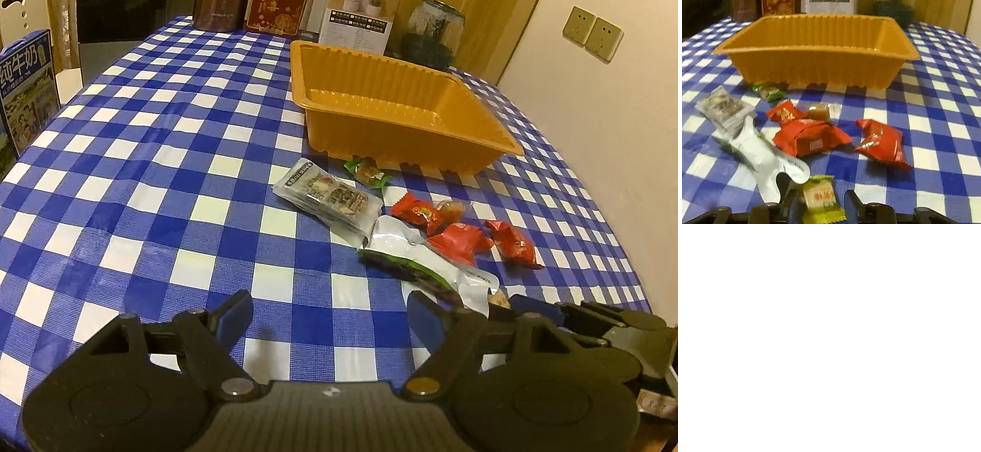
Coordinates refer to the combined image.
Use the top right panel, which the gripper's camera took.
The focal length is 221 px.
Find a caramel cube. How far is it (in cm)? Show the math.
Position in the image: (819, 112)
Edge pixels: (809, 109), (829, 113)
Size in the image = √((829 - 809)² + (113 - 109)²) = 20 px
Real size ≈ 2.2 cm
Depth = focal length · real size / size in the image = 221 · 2.2 / 20 = 24.3 cm
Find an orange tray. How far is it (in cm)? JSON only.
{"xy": [822, 27], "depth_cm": 39.8}
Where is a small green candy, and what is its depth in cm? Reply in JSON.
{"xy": [769, 91], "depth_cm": 27.5}
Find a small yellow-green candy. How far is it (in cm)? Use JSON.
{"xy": [822, 199], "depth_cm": 16.2}
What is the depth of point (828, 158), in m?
0.207
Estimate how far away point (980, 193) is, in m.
0.171
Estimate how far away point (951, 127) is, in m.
0.241
